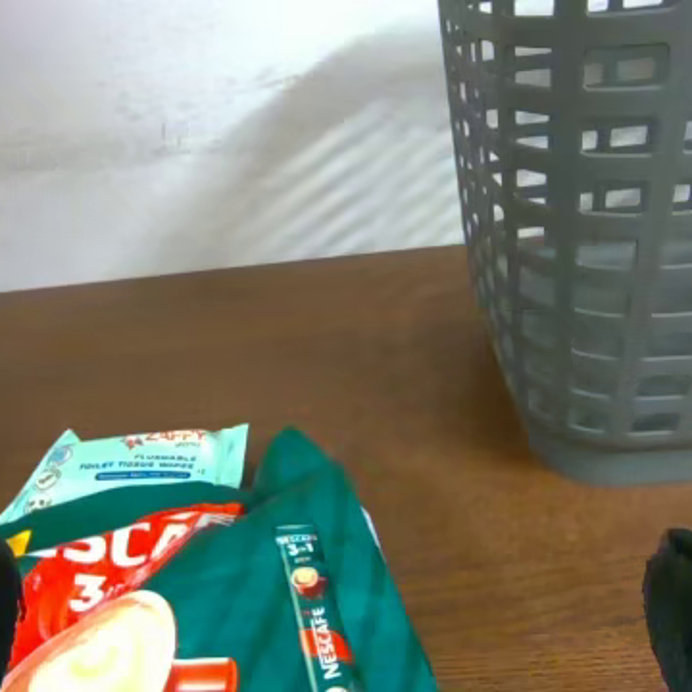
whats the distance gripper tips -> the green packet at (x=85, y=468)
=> roughly 10.6 in
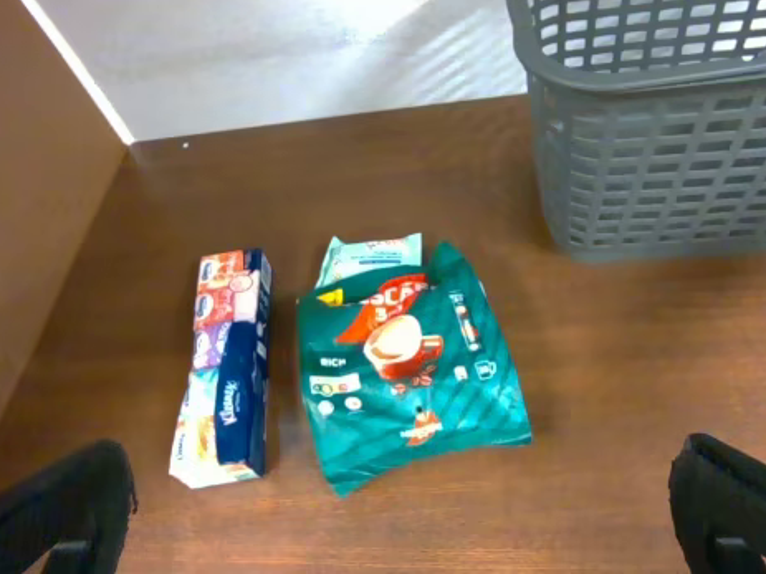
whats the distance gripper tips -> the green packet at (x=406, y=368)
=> roughly 16.1 in
